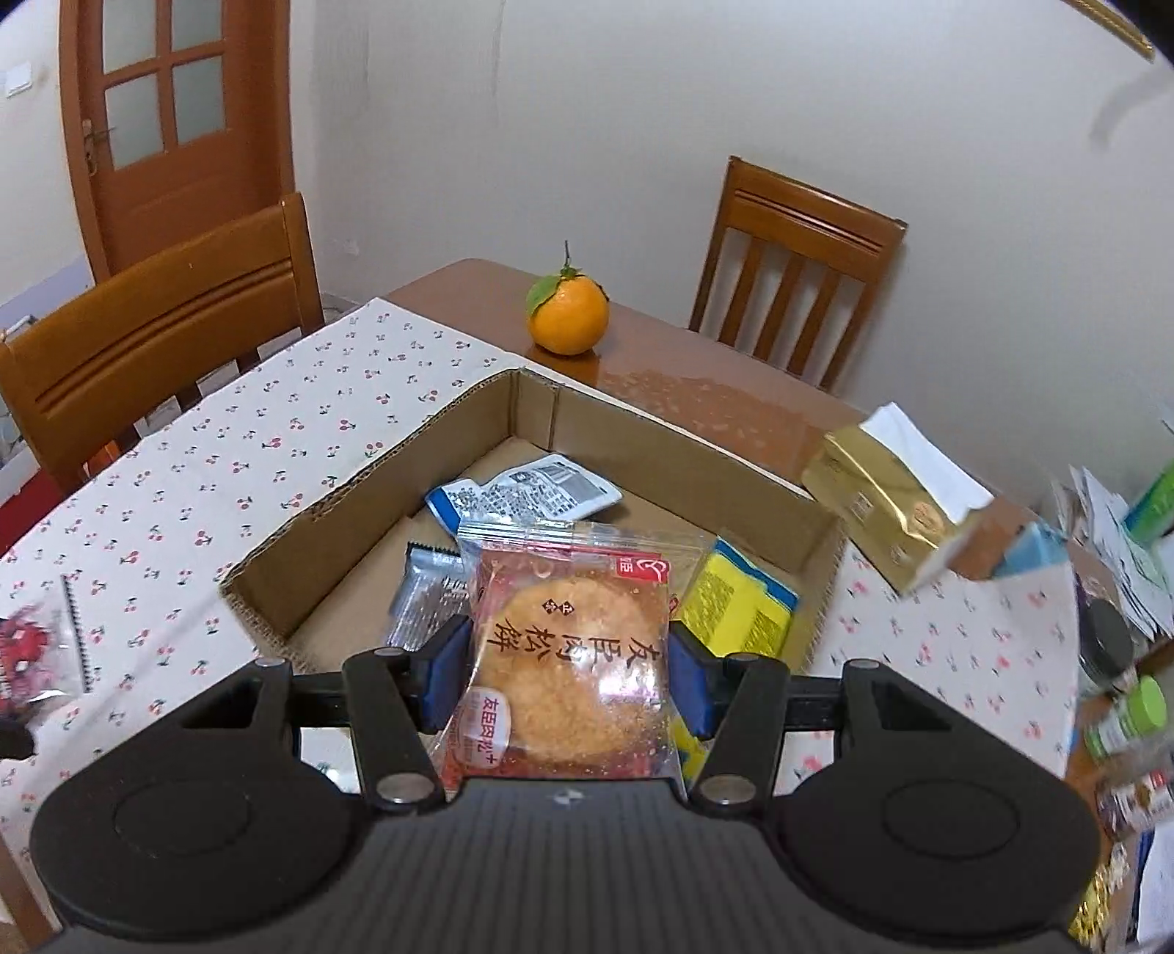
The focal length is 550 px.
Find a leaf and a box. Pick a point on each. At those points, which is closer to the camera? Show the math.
Leaf: at (542, 291), depth ≈ 48.6 cm
Box: at (382, 514), depth ≈ 31.8 cm
Compare the depths: 31.8 < 48.6
Closer to the camera: box
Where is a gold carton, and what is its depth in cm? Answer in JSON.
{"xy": [881, 507], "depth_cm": 35.6}
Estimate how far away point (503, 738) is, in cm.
11.8
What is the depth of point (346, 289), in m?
1.86
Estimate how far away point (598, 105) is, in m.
1.01
